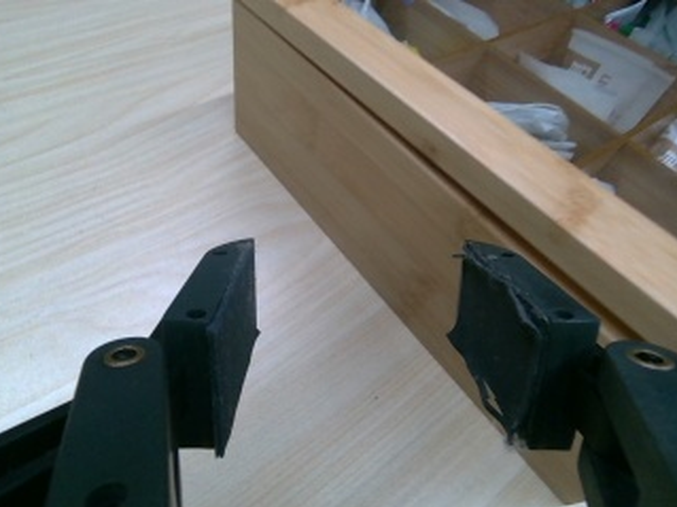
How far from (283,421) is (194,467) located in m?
0.034

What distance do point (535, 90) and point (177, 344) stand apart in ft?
0.590

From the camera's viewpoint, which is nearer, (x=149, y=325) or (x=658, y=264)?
(x=658, y=264)

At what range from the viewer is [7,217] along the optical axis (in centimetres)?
20.1

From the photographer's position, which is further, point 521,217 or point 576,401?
point 521,217

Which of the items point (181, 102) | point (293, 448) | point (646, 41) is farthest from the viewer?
point (181, 102)

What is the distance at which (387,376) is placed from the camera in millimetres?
185

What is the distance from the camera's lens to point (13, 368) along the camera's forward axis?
16.4 cm

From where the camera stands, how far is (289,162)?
22.1 centimetres

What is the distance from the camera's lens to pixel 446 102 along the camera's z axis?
147mm

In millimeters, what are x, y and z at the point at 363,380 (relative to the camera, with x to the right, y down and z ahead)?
(10, 50, 182)

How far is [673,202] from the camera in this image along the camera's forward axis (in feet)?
0.555

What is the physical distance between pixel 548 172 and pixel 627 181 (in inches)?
2.70

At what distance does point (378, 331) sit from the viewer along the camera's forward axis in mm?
196

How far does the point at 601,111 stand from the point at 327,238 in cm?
13.1

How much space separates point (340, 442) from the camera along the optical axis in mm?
167

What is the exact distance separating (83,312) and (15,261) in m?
0.041

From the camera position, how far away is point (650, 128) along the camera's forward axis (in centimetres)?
18.6

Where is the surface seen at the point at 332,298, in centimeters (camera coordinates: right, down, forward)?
(-0.3, 2.0, 20.3)

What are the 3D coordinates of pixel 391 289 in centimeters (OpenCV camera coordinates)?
(2.2, 1.5, 19.7)

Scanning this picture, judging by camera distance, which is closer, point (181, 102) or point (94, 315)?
point (94, 315)

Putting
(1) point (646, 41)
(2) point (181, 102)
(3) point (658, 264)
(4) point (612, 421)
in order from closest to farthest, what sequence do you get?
(4) point (612, 421), (3) point (658, 264), (1) point (646, 41), (2) point (181, 102)
